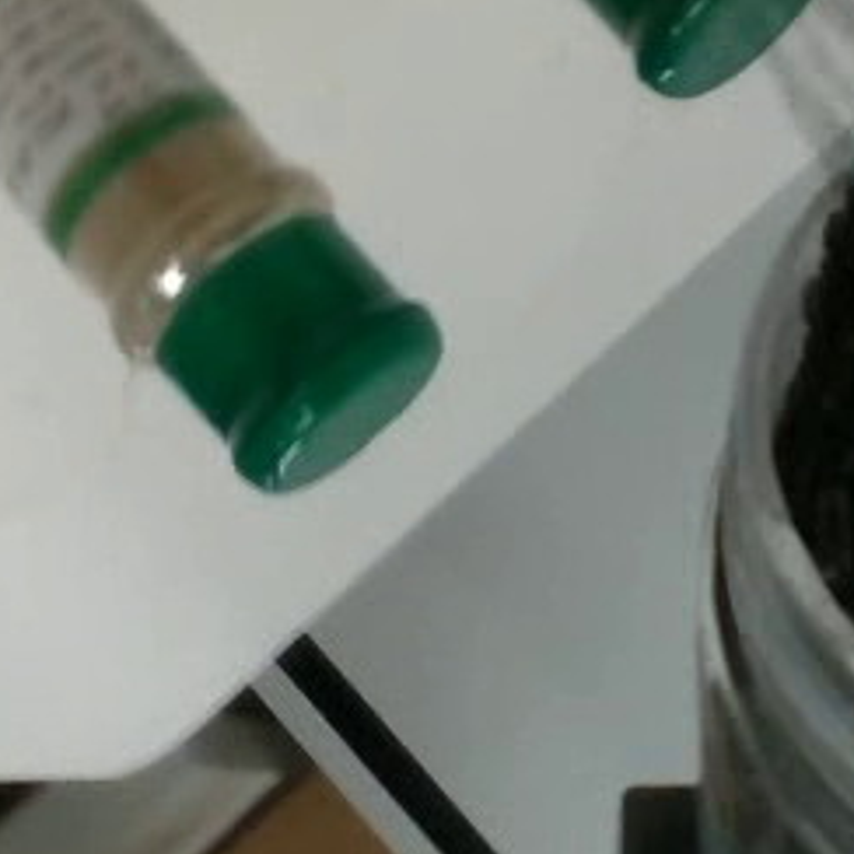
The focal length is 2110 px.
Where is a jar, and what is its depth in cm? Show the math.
Position in the image: (211, 246)
Endpoints: (51, 236), (221, 91)
Size in pixels = √((221 − 51)² + (236 − 91)²) = 223 px
Real size ≈ 3.2 cm
Distance from the camera = focal length × real size / size in pixels = 2110 × 3.2 / 223 = 30.3 cm
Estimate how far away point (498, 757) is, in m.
1.064
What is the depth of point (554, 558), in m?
1.047
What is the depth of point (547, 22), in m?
0.498
